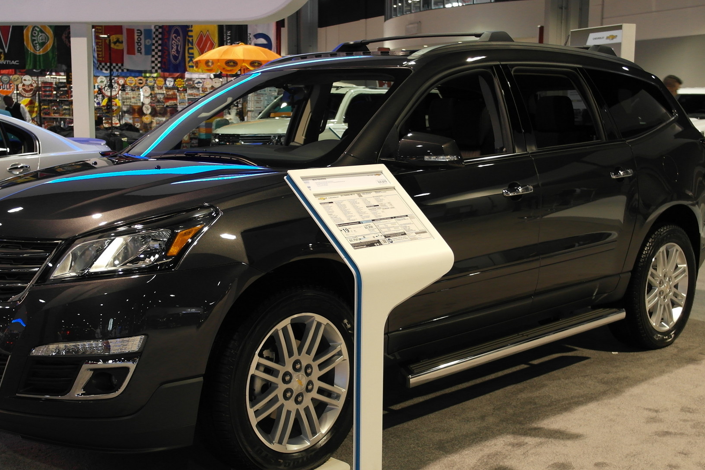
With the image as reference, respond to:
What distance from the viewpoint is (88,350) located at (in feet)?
9.01

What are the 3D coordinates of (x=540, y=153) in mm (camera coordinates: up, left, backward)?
(371, -865, -4032)

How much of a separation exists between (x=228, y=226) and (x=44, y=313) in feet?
2.14

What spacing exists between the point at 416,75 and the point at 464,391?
5.22ft

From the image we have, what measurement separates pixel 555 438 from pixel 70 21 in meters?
7.95

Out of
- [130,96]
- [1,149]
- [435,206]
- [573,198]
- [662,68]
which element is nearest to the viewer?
[435,206]

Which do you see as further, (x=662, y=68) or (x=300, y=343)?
(x=662, y=68)

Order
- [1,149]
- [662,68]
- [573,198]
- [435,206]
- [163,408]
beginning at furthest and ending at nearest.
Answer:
1. [662,68]
2. [1,149]
3. [573,198]
4. [435,206]
5. [163,408]

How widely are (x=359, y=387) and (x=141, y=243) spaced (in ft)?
2.80

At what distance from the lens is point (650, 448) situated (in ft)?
11.8

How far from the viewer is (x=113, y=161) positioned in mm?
3930

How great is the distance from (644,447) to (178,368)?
201 cm

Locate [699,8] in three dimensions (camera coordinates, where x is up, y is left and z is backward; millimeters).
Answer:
(7087, -10884, -27754)

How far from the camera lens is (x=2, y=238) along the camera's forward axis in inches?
117

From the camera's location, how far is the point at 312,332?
3181 millimetres

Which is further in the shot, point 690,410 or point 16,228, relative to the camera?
point 690,410

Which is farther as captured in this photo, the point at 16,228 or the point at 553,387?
the point at 553,387

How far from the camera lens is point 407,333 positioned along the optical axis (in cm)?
351

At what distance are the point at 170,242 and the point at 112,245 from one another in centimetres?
19

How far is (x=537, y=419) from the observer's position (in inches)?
154

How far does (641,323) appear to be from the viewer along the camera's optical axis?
4.81 meters

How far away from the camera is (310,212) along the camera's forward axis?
266 cm

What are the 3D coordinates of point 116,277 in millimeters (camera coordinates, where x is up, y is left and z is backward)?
(-136, 757, -2791)
